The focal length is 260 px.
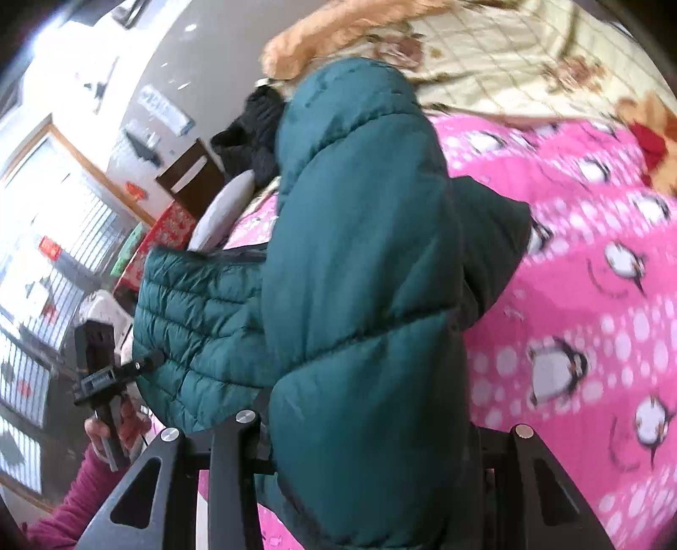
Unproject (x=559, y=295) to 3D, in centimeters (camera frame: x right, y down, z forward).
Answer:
(19.2, -0.5, 17.0)

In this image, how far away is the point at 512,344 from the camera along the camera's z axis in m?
0.18

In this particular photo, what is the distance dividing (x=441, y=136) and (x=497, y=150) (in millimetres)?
94

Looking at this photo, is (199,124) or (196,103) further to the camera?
(199,124)

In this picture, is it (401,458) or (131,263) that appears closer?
(401,458)

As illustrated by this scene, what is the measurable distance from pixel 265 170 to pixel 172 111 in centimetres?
118.4

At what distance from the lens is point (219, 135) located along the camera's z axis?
824 mm

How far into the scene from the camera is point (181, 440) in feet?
0.20

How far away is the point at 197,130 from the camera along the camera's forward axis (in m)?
1.25

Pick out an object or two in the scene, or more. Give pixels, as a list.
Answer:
- jacket (360, 271)

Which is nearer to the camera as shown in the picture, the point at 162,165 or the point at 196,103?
the point at 196,103

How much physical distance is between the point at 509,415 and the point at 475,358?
59mm

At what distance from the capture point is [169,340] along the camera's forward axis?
231 mm

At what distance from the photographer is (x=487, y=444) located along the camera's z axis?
0.213 ft

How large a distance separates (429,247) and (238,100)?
1597 mm

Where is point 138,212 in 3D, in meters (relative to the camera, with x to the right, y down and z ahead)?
(-2.125, -0.927, 2.016)

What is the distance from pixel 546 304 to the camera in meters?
0.18

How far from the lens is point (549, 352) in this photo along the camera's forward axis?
0.16m
